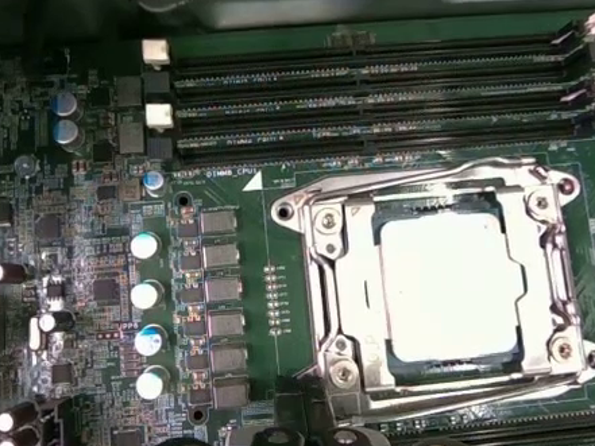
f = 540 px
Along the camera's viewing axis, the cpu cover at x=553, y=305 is 6.8 inches out.
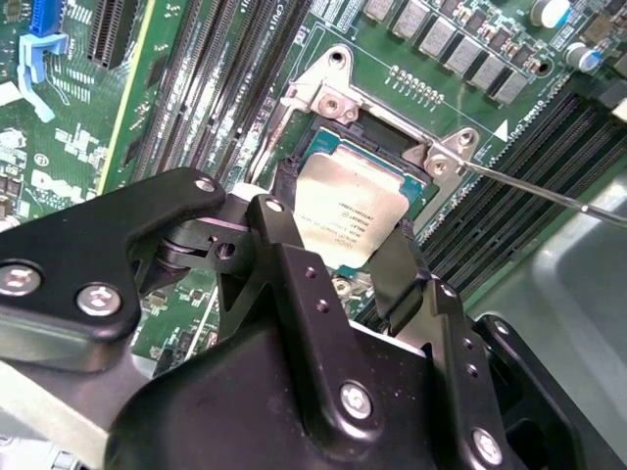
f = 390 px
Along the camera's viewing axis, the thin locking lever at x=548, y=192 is 4.3 inches out.
